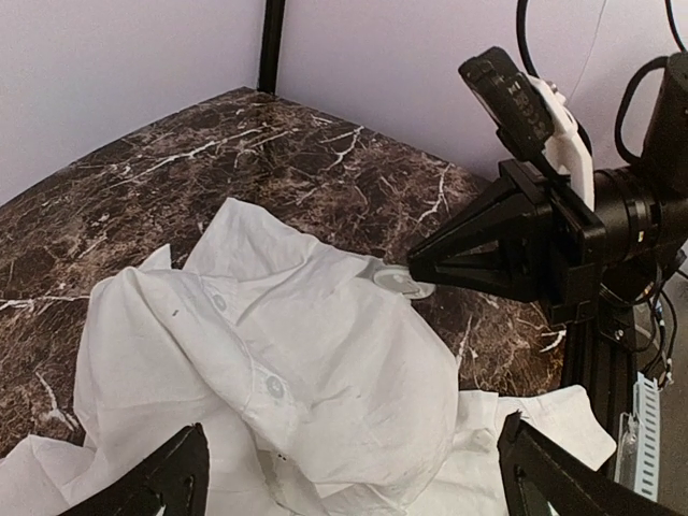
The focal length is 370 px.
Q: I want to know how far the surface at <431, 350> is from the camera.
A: 21.5 centimeters.
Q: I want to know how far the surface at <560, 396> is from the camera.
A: 29.7 centimeters.
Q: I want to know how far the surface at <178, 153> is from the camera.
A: 50.3 centimeters.
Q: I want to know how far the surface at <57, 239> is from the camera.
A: 34.4 centimeters.
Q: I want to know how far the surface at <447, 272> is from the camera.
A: 21.1 centimeters.
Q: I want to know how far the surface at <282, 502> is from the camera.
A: 19.1 centimeters.
